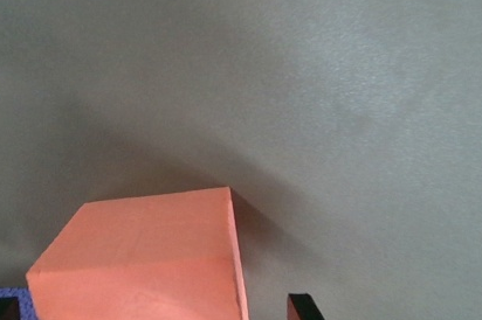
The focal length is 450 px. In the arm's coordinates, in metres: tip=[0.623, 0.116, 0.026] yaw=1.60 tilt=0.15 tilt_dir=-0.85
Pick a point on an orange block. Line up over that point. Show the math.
Orange block: at (136, 287)
Where the gripper would land: (154, 302)
Error right in the picture: about 0.000 m
Error up in the picture: about 0.021 m
Picture right, in the arm's axes = (cos(yaw), sin(yaw)) = (cos(1.60), sin(1.60)) = (-0.029, 1.000)
Picture up, in the arm's axes = (-sin(yaw), cos(yaw)) = (-1.000, -0.029)
Move = error right * picture right + error up * picture up = 0.000 * (-0.029, 1.000) + 0.021 * (-1.000, -0.029) = (-0.021, -0.001) m
Target = tip + move = (0.623, 0.116) + (-0.021, -0.001) = (0.602, 0.115) m
Length of the move = sqrt((-0.021)^2 + (-0.001)^2) = 0.021 m
Already lined up (within 0.02 m)? 0.021 >= 0.02, so no
